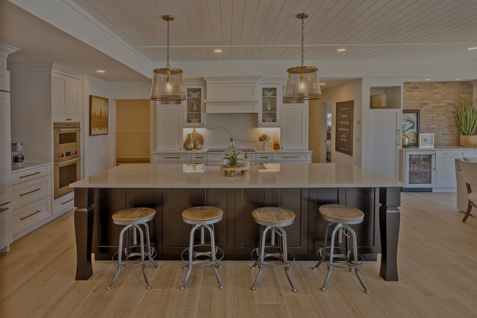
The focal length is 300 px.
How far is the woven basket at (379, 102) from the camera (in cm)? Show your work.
Endpoints: (369, 101), (386, 101)
True span ~ 34.5 cm
Span in the image = 386 - 369 = 17 px
Distance = focal length * true span / span in the image = 300 * 34.5 / 17 = 608.8 cm
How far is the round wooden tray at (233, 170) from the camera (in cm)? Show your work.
Endpoints: (219, 170), (247, 169)
True span ~ 28.7 cm
Span in the image = sqrt((247 - 219)**2 + (170 - 169)**2) = 28 px
Distance = focal length * true span / span in the image = 300 * 28.7 / 28 = 307.5 cm
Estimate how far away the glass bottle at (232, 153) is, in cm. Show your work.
Endpoints: (233, 137), (233, 165)
True span ~ 30.7 cm
Span in the image = 165 - 137 = 28 px
Distance = focal length * true span / span in the image = 300 * 30.7 / 28 = 328.9 cm
